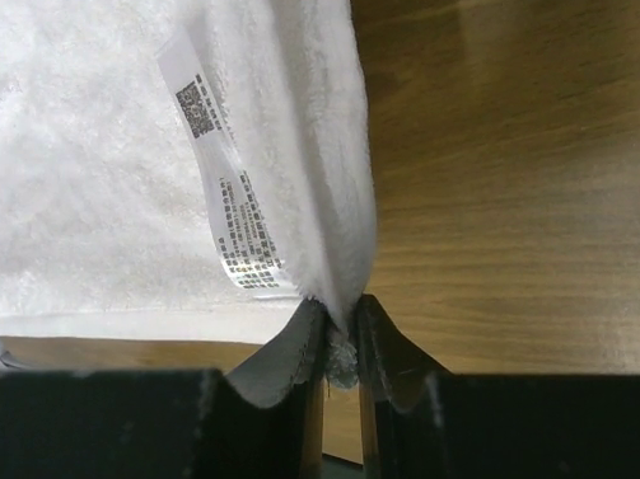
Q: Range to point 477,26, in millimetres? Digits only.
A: 150
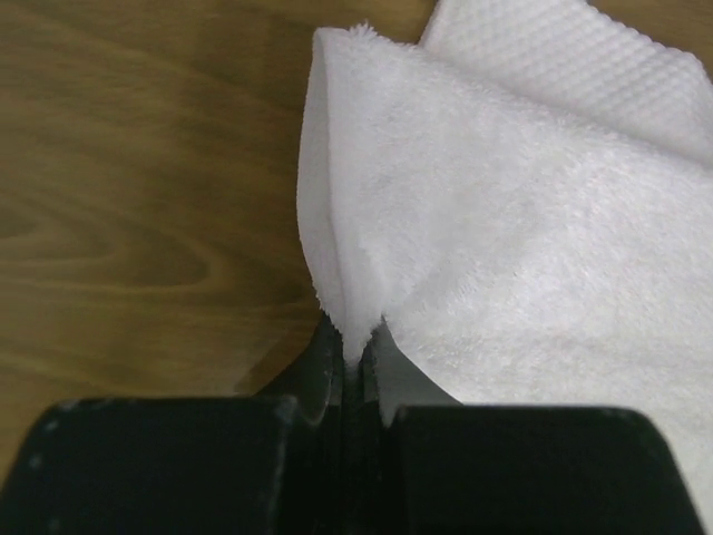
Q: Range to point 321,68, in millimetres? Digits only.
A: 140
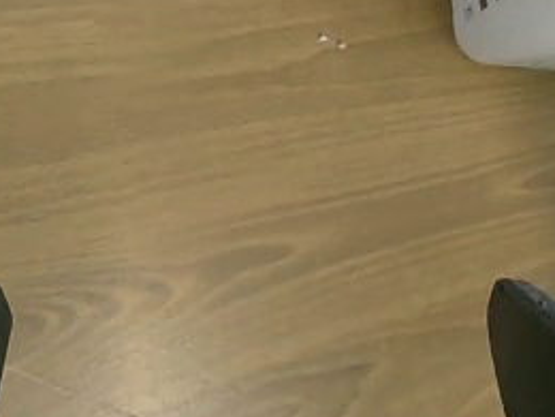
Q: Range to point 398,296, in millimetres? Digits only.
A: 379
